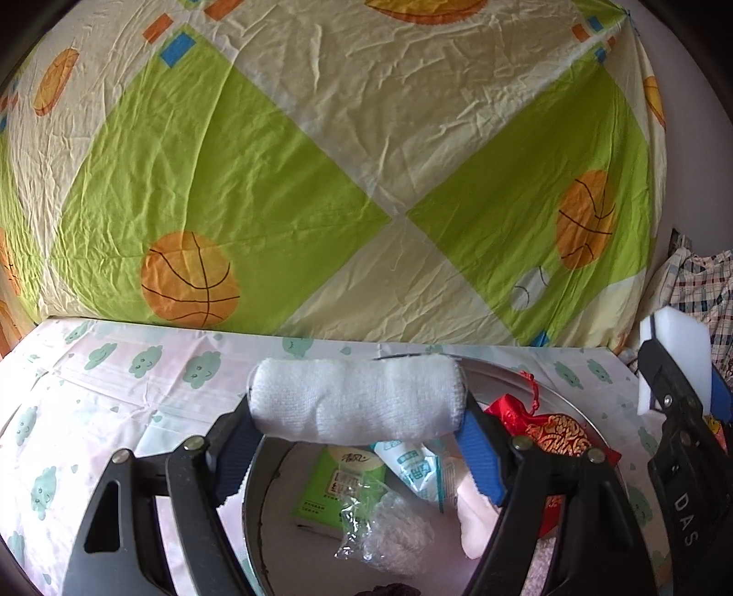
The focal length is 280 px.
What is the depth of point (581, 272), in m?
0.329
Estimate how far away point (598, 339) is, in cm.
38.2
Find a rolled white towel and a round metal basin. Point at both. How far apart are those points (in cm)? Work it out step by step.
Rolled white towel: pixel (321, 399), depth: about 9.1 cm
Round metal basin: pixel (568, 404), depth: about 18.5 cm
Offset in the image plane: about 20.3 cm
Depth offset = 18.5 - 9.1 = 9.4 cm
Total distance = sqrt(offset in the image plane^2 + depth offset^2) = sqrt(20.3^2 + 9.4^2) = 22.4 cm
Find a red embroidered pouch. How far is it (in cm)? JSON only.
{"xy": [557, 433], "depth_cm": 14.2}
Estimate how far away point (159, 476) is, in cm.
5.7
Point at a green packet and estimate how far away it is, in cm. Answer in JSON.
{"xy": [339, 486], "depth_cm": 15.8}
